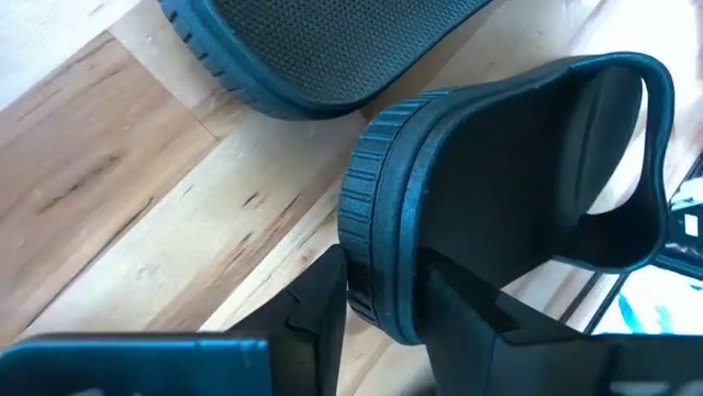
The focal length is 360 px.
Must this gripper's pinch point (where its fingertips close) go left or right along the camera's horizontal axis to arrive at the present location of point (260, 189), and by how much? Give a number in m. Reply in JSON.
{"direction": "left", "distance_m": 0.045}

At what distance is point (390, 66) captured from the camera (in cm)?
11.2

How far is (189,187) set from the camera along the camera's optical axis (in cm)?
12.0

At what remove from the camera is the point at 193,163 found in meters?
0.119

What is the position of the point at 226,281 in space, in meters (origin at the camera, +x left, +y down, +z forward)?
(0.049, 0.031, 0.136)

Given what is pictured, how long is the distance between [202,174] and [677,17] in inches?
14.84

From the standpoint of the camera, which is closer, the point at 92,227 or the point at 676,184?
the point at 92,227

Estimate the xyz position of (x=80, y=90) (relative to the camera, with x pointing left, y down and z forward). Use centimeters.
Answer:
(7.7, -3.1, 9.9)

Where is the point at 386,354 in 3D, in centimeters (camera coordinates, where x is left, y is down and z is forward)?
(-1.8, 8.5, 19.7)

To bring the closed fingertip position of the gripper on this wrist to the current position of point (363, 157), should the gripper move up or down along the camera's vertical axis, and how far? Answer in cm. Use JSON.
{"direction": "up", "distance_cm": 3.1}

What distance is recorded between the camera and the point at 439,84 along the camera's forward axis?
0.169m

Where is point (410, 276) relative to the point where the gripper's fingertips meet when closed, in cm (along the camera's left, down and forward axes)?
(-0.4, 0.0, -1.8)

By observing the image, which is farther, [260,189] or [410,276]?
[260,189]

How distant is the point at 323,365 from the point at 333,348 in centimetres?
1.2

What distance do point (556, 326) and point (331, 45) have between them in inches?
3.45

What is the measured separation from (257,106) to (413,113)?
45mm

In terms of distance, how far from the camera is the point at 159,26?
10.5cm

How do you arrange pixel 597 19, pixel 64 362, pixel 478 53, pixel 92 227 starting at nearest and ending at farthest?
pixel 64 362 → pixel 92 227 → pixel 478 53 → pixel 597 19

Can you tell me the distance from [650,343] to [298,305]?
0.170 feet

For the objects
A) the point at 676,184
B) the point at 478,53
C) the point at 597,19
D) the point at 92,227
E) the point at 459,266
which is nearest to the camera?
the point at 459,266

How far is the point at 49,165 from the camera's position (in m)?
0.099

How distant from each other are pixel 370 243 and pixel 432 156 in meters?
0.028

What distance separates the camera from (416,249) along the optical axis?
3.62 inches

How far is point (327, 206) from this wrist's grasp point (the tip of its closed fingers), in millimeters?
51

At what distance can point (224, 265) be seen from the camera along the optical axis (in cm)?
13.4

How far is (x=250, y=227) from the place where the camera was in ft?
0.446

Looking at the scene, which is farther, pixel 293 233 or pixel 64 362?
pixel 293 233
